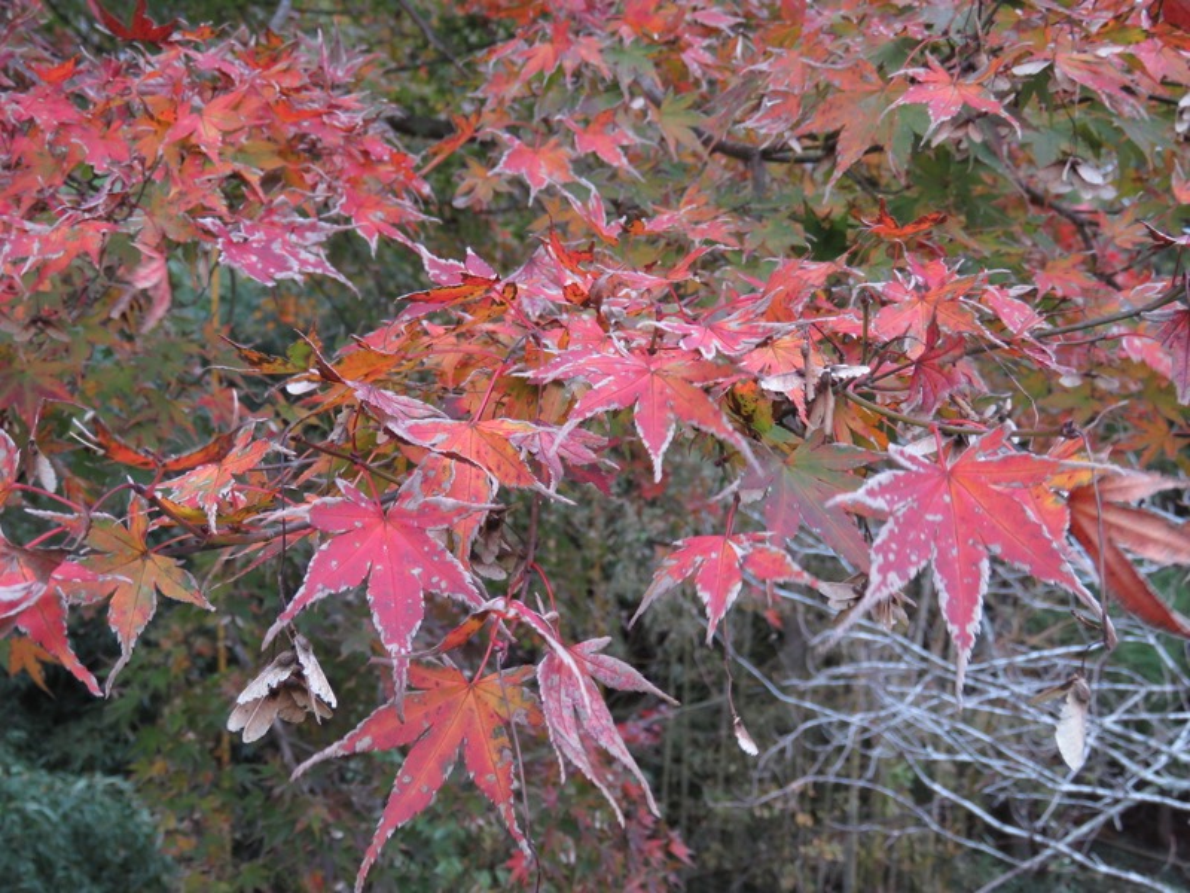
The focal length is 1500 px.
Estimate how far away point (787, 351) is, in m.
0.41
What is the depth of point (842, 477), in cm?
39.2
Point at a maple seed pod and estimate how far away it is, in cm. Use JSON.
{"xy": [283, 694], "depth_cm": 38.7}
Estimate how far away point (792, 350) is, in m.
0.41
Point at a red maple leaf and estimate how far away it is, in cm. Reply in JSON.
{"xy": [957, 527], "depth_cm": 35.1}
